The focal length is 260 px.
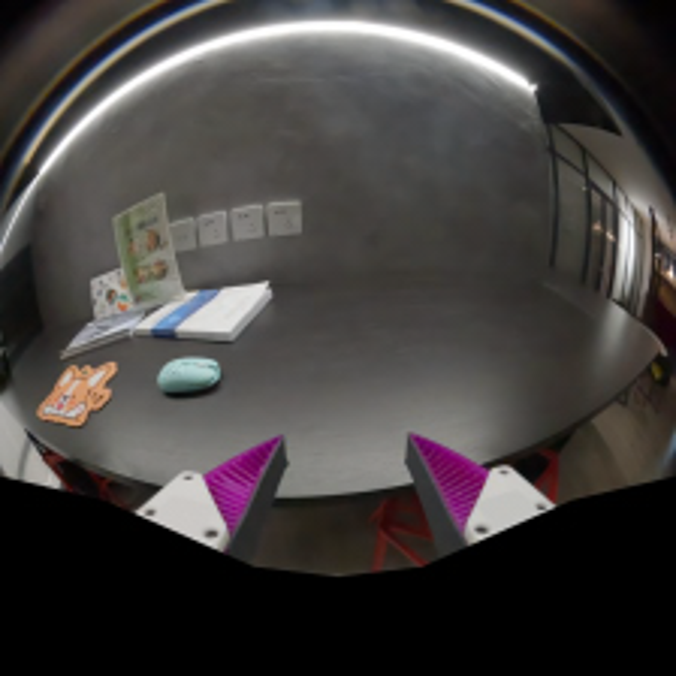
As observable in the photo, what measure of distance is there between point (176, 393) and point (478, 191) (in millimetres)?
917

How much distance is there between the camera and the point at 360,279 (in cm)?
74.7

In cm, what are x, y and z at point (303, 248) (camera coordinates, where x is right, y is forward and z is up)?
(-9.6, 69.2, 24.1)

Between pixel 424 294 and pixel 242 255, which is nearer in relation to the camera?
pixel 424 294

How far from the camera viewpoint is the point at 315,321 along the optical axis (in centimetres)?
52.2

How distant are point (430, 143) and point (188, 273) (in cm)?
80.4

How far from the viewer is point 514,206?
666 mm

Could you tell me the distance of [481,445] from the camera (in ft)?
0.781

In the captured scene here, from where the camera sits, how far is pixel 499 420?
0.865 feet

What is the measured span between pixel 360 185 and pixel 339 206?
84 mm

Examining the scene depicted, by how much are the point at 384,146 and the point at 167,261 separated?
2.184 feet

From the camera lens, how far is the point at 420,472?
119 mm

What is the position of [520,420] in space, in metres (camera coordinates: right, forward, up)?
(0.225, 0.256, -0.104)

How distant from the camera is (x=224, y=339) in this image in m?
0.456

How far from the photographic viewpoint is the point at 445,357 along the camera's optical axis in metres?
0.391

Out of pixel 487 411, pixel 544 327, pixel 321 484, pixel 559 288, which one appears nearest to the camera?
pixel 321 484

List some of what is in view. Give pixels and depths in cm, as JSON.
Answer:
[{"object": "upright green card", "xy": [146, 242], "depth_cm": 54.4}, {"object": "small pale teal mouse", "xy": [191, 375], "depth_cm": 32.5}, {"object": "dark grey table", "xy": [393, 333], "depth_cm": 46.7}]

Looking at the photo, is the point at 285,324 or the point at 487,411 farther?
the point at 285,324
